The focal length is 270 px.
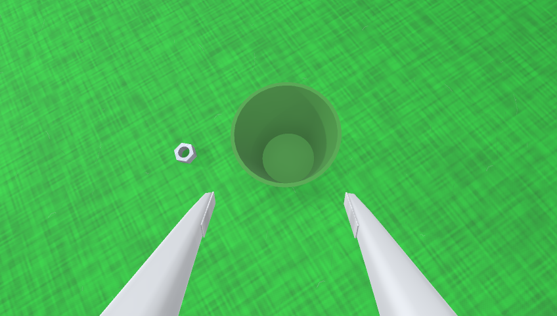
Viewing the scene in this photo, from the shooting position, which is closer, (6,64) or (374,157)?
(374,157)

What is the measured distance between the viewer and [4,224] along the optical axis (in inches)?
11.40

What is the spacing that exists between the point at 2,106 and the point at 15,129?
38 mm

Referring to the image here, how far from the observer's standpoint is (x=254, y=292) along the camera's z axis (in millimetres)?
257

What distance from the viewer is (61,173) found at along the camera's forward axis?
301 millimetres

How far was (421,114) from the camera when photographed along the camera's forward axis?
29.2 centimetres

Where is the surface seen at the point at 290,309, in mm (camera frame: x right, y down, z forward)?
(11, 141, 251)

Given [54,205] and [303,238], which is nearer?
[303,238]

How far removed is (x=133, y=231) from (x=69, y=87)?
0.652 feet

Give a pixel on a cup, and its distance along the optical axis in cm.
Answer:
(286, 134), 29.2 cm

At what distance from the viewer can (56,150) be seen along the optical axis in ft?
1.012

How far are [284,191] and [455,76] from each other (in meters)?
0.231

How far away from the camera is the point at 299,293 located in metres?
0.254

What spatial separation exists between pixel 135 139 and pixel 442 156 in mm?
335

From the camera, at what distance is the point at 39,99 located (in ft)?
1.074

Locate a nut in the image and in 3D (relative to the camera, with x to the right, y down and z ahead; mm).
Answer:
[181, 149], at (-106, -9, 293)

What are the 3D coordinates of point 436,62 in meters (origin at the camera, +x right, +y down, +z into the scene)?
(0.181, -0.109, 0.307)

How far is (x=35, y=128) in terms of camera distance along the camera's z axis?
318 mm

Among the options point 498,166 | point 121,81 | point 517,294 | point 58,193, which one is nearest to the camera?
point 517,294
